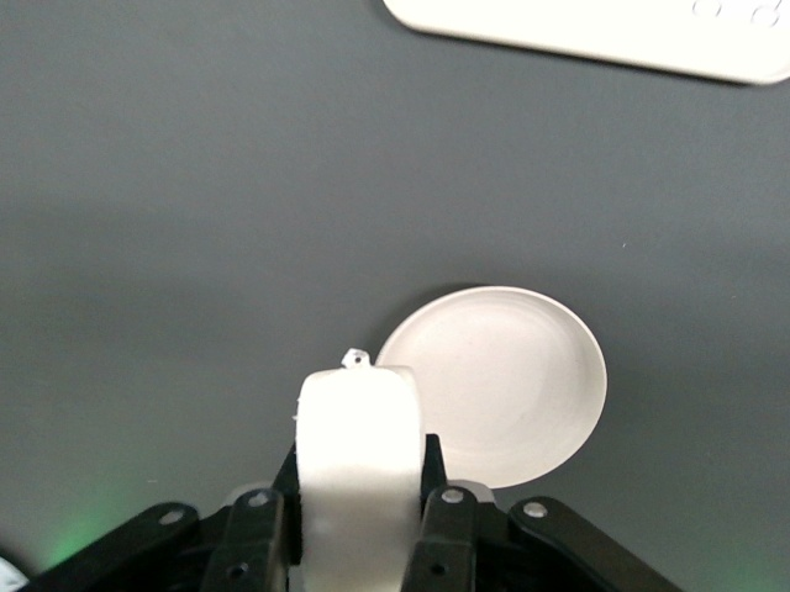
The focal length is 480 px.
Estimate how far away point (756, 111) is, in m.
0.344
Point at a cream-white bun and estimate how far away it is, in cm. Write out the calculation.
Position in the image: (359, 450)
Opposite edges: (296, 471), (420, 471)
Apparent size = 420 - 296 = 124 px
Actual size ≈ 3.7 cm
Depth = focal length × actual size / apparent size = 480 × 3.7 / 124 = 14.3 cm
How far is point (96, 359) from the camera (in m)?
0.428
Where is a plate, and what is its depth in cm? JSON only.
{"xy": [511, 382], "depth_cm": 42.7}
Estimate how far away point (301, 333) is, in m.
0.415
